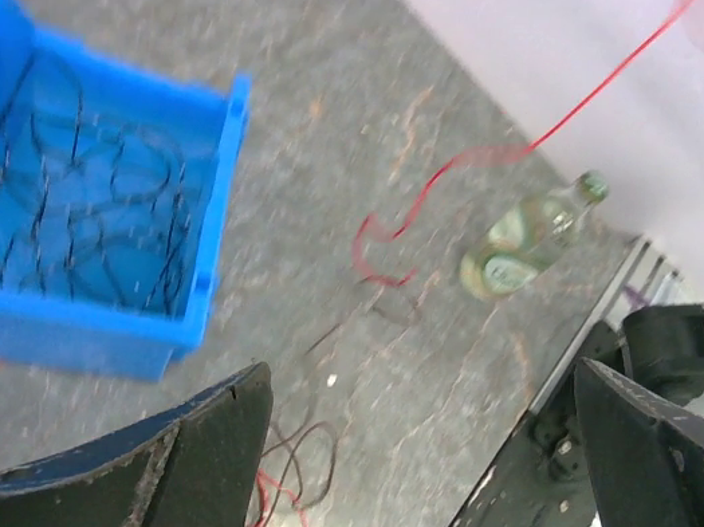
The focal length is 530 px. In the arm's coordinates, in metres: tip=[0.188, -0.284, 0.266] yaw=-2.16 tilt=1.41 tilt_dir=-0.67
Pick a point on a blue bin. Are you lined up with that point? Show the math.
Blue bin: at (115, 156)
Spot straight below the gripper: (238, 511)
Offset right in the picture ≈ -0.138 m
Offset up in the picture ≈ 0.248 m
Picture right, in the arm's axes = (cos(yaw), sin(yaw)) = (cos(-2.16), sin(-2.16)) = (-0.556, -0.831)
Picture up, in the arm's axes = (-sin(yaw), cos(yaw)) = (0.831, -0.556)
Move = offset right × picture right + offset up × picture up = -0.138 × (-0.556, -0.831) + 0.248 × (0.831, -0.556) = (0.283, -0.023) m
Target = tip + move = (0.188, -0.284) + (0.283, -0.023) = (0.471, -0.307) m
Distance to move = √(0.283² + (-0.023)²) = 0.284 m
Lined up (within 0.02 m)? 0.284 ≥ 0.02, so no
